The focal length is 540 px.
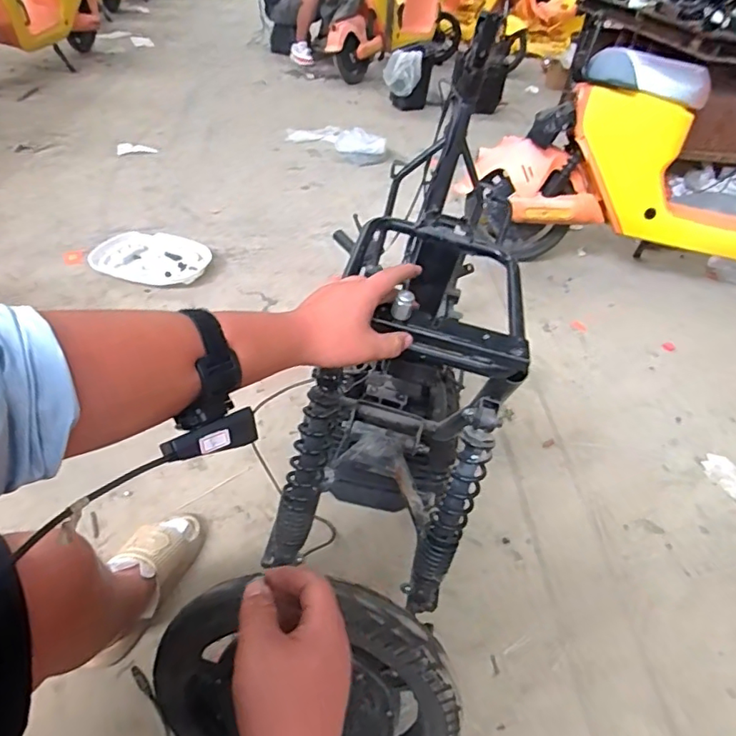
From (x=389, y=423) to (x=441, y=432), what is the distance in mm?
89

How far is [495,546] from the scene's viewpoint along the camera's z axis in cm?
107.9

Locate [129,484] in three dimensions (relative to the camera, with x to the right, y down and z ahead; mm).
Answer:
(-483, 237, 1086)

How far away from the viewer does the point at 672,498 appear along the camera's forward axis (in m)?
1.193

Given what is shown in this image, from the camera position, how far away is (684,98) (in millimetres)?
1614

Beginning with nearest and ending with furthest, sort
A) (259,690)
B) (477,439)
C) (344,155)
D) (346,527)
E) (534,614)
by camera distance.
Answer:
(259,690), (477,439), (534,614), (346,527), (344,155)

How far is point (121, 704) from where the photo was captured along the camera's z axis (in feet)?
2.678

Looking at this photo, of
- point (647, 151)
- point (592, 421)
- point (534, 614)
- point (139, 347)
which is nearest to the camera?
point (139, 347)

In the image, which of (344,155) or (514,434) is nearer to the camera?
(514,434)

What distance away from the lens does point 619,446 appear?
1302mm

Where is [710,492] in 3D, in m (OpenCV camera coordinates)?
(0.779, 0.284, 1.219)

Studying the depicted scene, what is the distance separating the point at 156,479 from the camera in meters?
1.120

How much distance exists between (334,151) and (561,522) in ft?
6.909

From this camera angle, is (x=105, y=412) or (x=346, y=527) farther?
(x=346, y=527)

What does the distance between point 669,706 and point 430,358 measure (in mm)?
767

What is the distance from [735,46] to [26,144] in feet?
9.464

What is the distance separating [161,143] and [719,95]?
244.4cm

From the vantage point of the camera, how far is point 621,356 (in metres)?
1.610

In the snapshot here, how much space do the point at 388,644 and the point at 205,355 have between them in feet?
1.281

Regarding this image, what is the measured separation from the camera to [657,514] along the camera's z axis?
1157 millimetres

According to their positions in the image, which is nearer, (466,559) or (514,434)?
(466,559)

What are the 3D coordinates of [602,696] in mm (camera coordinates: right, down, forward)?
(382, 535, 873)

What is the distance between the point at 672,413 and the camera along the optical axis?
1.417m
